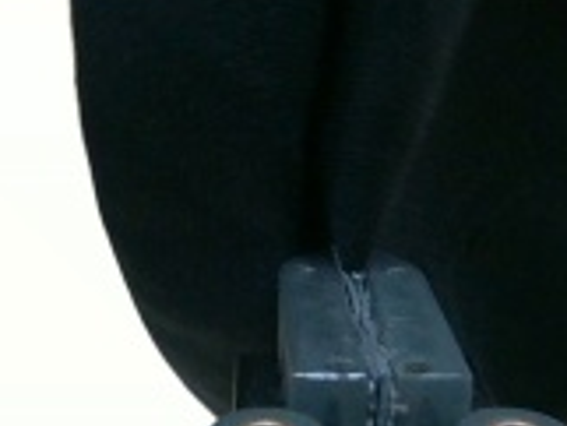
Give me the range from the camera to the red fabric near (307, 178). not in this picture
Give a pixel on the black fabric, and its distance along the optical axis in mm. (378, 54), 89 mm
